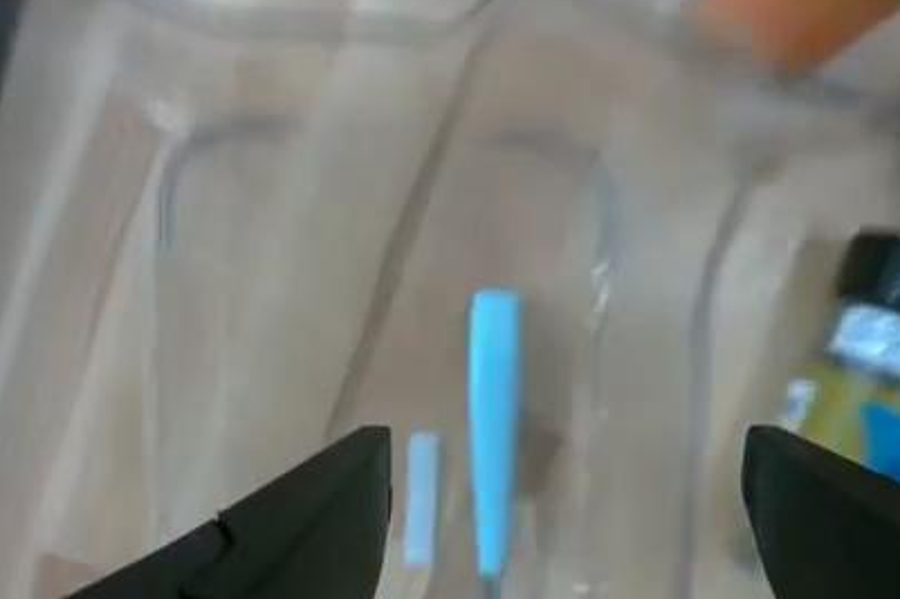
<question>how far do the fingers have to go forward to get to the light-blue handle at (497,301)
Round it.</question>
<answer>approximately 0.12 m</answer>
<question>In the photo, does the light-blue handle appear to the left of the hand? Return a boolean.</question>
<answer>true</answer>
